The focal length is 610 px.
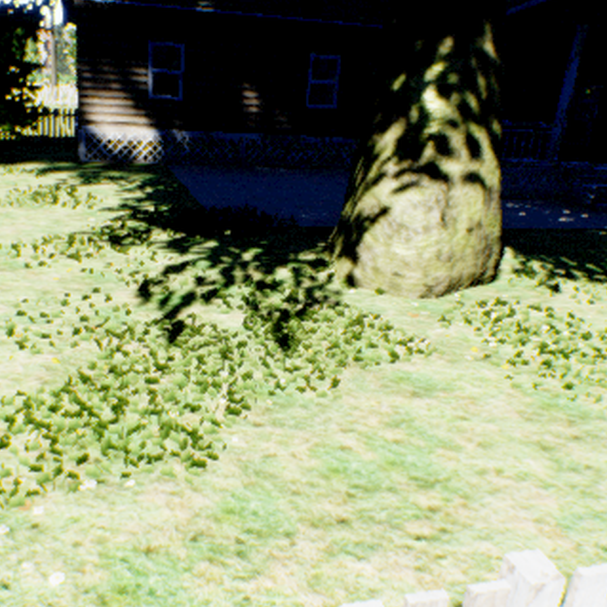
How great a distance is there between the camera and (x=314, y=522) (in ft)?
12.7

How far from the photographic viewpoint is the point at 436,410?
5481mm

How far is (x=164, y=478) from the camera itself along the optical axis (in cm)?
410

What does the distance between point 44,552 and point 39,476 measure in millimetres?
655

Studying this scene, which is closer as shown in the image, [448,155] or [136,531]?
[136,531]

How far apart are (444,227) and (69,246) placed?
5597 millimetres

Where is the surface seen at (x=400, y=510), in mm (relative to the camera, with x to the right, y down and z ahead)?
(623, 1369, 4101)

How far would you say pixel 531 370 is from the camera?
643 cm

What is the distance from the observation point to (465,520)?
4.09 m

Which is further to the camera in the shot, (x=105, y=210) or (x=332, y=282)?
(x=105, y=210)

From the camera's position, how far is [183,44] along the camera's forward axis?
702 inches

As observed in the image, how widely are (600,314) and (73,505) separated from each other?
7248mm

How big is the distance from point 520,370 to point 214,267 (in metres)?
4.44

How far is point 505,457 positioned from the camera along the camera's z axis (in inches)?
192

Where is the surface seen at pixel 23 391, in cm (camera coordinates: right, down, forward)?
(-239, 75, 497)

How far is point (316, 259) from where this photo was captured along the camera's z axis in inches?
387

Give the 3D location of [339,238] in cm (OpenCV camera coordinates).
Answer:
(53, -102, 973)

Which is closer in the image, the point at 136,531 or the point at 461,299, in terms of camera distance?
the point at 136,531

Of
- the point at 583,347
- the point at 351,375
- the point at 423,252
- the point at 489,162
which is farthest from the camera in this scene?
the point at 489,162

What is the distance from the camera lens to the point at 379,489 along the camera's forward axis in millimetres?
4286

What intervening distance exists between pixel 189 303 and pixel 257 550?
4223 mm

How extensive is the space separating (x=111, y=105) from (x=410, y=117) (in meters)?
12.2

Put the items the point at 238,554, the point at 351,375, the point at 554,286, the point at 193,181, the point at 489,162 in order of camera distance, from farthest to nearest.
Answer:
the point at 193,181 → the point at 554,286 → the point at 489,162 → the point at 351,375 → the point at 238,554
